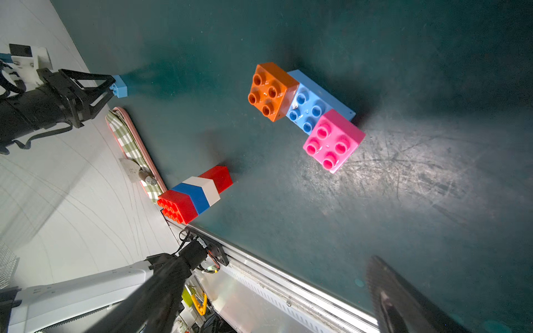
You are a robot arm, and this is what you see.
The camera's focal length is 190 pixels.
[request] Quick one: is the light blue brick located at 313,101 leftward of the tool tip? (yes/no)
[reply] no
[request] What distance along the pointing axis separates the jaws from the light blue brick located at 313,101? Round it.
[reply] About 0.10m along the axis.
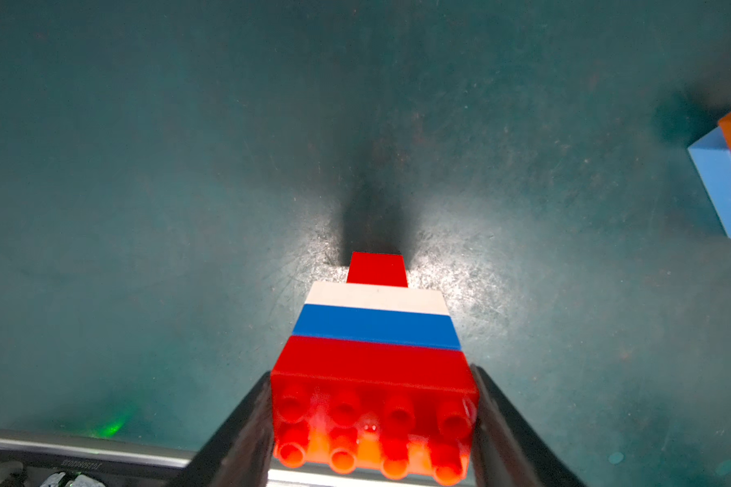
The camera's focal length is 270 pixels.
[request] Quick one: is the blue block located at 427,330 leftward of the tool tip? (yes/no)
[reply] no
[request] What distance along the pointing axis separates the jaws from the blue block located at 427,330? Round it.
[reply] About 0.01m along the axis.
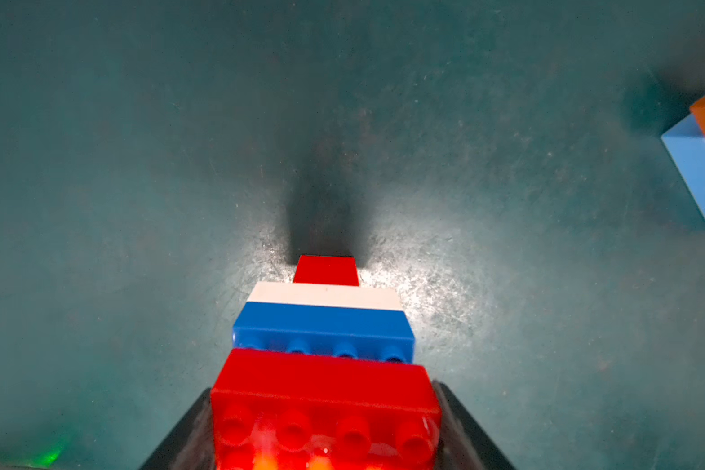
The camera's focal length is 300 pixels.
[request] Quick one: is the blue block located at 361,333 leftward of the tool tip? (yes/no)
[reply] no
